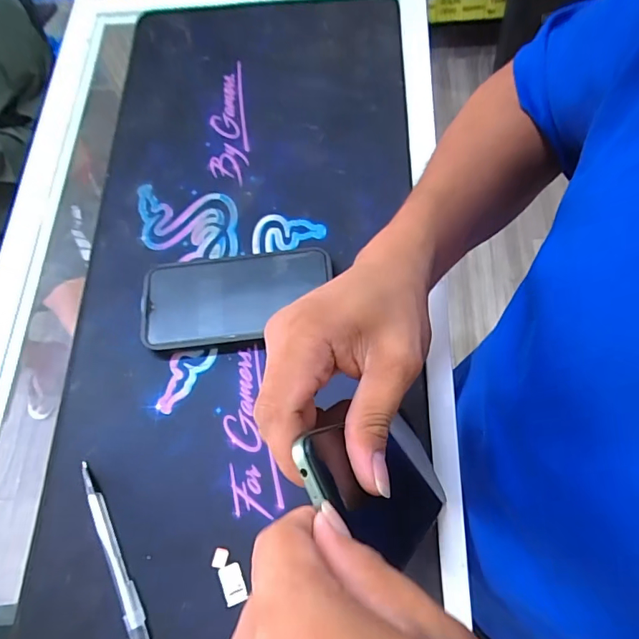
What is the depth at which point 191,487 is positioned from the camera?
1.126 ft

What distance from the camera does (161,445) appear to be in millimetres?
361

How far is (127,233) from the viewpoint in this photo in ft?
1.496

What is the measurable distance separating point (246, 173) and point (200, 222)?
6.7cm

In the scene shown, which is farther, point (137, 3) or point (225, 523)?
point (137, 3)

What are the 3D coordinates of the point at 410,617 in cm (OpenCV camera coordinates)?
(2.6, 8.7, 12.3)

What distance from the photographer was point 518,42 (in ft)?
6.870

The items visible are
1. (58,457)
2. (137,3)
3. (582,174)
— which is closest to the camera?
(582,174)

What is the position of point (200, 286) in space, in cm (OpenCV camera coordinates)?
(-9.8, -2.4, 41.1)

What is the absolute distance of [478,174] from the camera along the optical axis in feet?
1.034

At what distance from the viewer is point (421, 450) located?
326 mm

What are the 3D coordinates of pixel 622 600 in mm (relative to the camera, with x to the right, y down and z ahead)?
(138, 128, 185)

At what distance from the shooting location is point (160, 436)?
0.365 meters

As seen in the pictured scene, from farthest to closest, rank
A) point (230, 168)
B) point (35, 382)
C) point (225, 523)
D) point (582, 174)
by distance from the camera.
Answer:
point (35, 382)
point (230, 168)
point (225, 523)
point (582, 174)

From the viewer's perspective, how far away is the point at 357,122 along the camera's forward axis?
1.593ft

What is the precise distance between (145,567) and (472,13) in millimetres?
2212

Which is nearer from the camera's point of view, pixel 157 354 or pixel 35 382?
pixel 157 354

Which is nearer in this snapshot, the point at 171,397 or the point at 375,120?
the point at 171,397

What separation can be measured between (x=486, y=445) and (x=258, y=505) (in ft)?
0.553

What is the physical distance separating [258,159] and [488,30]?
1953 millimetres

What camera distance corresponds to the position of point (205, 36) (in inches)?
22.57

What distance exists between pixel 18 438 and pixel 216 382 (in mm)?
1391

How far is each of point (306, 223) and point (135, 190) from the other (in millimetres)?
168
